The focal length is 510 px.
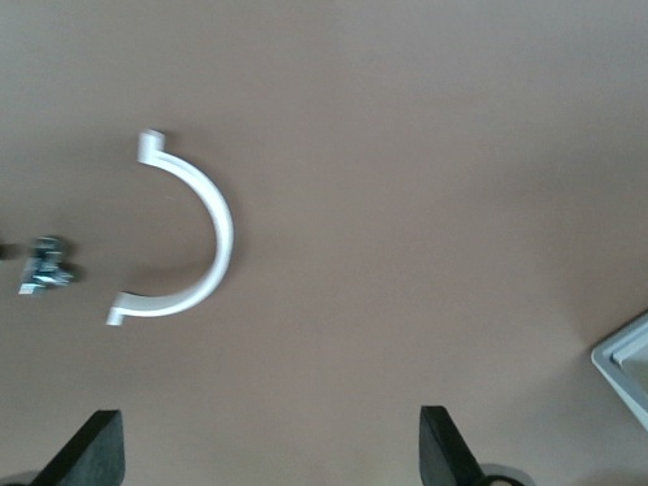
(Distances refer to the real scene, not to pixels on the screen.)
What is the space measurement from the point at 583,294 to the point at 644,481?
0.307 metres

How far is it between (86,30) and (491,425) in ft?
1.929

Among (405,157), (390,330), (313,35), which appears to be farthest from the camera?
(390,330)

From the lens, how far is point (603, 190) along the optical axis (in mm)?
496

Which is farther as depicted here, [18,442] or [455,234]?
[18,442]

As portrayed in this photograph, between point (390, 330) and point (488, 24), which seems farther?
point (390, 330)

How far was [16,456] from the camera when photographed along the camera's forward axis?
563 mm

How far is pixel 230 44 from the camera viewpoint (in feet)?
1.360

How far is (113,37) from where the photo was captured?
15.89 inches

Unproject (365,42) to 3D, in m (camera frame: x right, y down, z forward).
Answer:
(0.035, -0.170, 0.423)

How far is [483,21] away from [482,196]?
0.517ft

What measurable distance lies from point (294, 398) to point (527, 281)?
0.280 metres

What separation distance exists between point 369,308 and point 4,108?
0.386 metres

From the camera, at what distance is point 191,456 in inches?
22.99

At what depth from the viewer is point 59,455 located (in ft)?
0.397

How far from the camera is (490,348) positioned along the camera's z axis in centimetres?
55.9

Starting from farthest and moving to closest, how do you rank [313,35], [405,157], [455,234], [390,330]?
[390,330] → [455,234] → [405,157] → [313,35]

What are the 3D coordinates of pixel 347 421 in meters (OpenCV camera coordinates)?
(0.026, 0.204, 0.582)

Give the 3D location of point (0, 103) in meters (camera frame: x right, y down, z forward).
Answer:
(-0.277, -0.120, 0.415)

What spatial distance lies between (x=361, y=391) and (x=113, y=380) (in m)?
0.270

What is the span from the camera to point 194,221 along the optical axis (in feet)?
1.549

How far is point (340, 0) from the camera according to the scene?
409 millimetres
